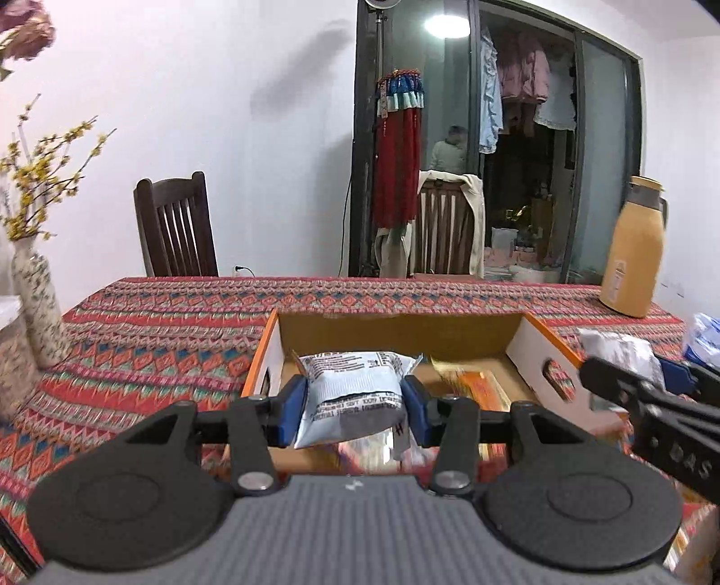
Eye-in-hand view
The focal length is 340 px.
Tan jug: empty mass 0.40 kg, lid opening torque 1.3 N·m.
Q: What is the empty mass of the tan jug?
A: The empty mass of the tan jug is 0.40 kg.
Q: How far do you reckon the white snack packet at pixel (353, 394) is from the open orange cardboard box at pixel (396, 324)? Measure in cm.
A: 27.1 cm.
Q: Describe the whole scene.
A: A black gripper reaches over a table covered with a patterned cloth, holding a packet above an open box with more packets inside. Dark wooden chairs stand on the far side of the table, with a vase of flowers on the left and a jug on the right. Behind them are a white wall and a dark-framed glass sliding door with clothes hanging beyond it.
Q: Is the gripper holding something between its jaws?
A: Yes, the gripper is holding a shiny, pale printed packet.
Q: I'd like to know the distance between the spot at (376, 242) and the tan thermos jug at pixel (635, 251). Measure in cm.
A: 127.5 cm.
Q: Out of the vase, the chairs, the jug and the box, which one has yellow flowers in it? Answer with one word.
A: Vase
